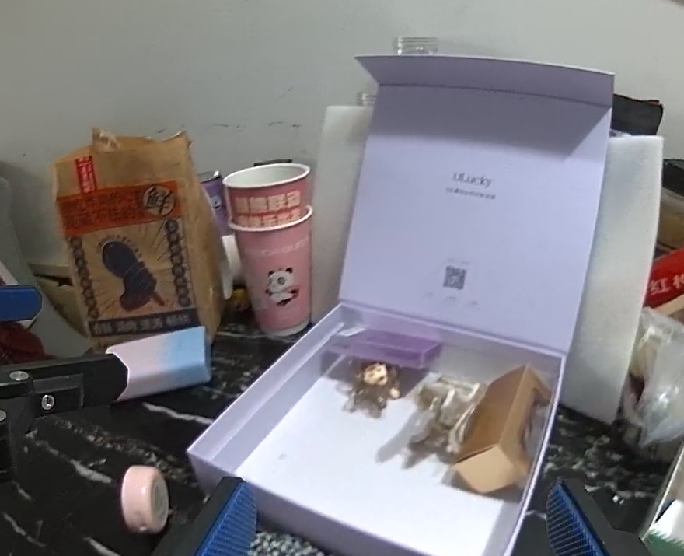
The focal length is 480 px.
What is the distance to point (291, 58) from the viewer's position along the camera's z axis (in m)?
0.667

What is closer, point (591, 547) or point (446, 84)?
point (591, 547)

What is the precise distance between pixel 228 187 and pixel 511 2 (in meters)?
0.418

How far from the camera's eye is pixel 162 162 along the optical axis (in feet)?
1.425

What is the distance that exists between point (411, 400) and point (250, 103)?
537mm

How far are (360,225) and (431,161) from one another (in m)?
0.093

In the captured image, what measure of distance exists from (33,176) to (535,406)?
1205 millimetres

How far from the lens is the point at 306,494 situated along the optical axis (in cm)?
33.4

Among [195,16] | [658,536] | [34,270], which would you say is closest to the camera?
[658,536]

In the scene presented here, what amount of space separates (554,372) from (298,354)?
0.228 m

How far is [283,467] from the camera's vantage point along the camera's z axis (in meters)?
0.360

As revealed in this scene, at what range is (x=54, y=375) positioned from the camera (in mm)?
142

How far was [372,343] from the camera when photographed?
1.360ft

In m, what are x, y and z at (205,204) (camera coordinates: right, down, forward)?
(-0.156, -0.086, 0.530)

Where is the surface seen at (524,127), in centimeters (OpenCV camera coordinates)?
(15.6, -13.9, 38.9)

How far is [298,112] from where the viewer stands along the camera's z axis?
69.9cm

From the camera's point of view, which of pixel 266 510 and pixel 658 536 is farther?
pixel 266 510

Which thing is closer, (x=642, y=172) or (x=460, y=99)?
(x=642, y=172)

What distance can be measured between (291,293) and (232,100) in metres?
0.398

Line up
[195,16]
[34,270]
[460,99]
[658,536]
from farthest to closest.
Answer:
[34,270], [195,16], [460,99], [658,536]

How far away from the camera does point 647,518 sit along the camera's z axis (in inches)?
10.35

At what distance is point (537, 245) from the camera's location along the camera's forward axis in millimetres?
383

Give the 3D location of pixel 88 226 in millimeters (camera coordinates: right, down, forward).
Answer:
(-270, -63, 457)
